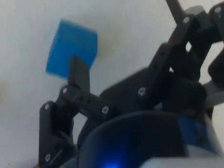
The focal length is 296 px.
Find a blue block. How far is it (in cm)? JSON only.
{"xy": [72, 48], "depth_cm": 34.1}
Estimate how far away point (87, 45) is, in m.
0.349
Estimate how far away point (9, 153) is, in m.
0.526
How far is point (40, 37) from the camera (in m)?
0.389
